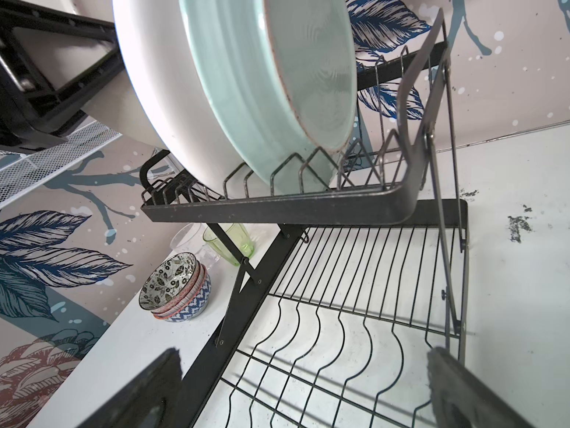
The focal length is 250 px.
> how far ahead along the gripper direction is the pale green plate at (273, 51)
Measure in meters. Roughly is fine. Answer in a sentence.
The axial distance from the jaws to the pale green plate is 0.10 meters.
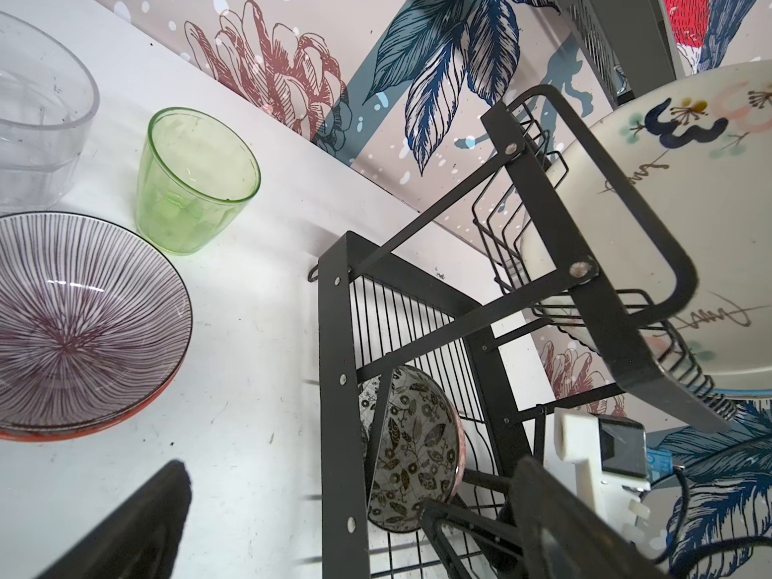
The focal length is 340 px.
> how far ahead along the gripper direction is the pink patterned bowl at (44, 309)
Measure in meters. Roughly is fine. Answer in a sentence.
The axial distance from the jaws to the pink patterned bowl is 0.11 meters.
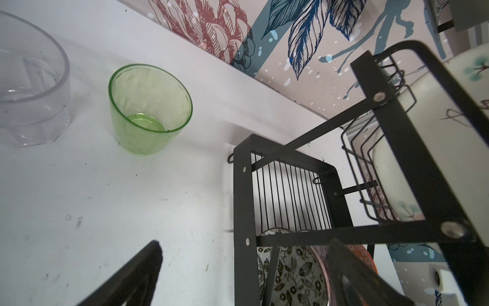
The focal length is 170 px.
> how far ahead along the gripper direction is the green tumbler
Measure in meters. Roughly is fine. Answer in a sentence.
The axial distance from the jaws to the green tumbler is 0.18 meters.
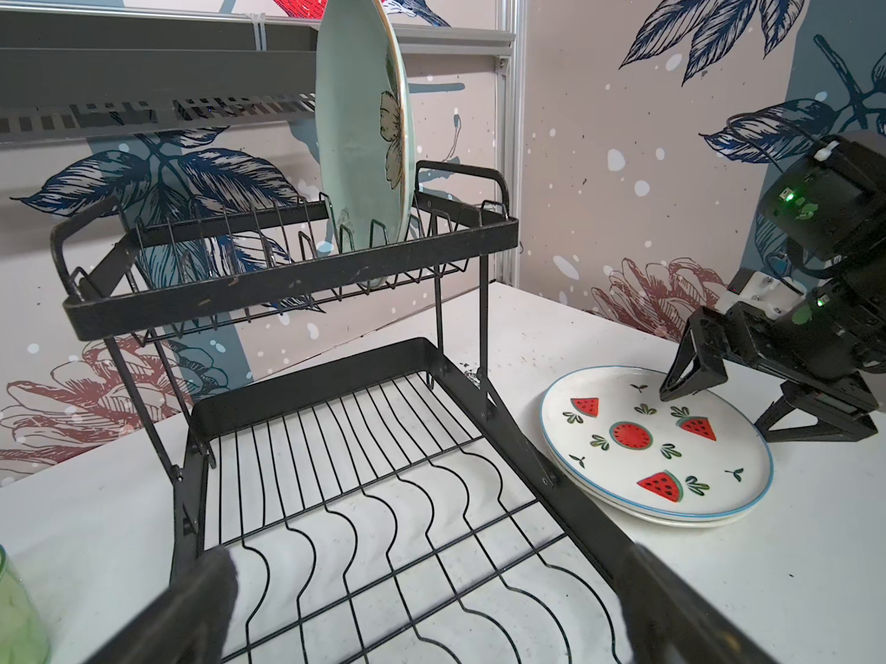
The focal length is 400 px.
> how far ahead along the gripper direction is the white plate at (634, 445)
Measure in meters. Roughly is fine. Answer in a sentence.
The axial distance from the jaws to the white plate at (634, 445) is 0.25 meters.
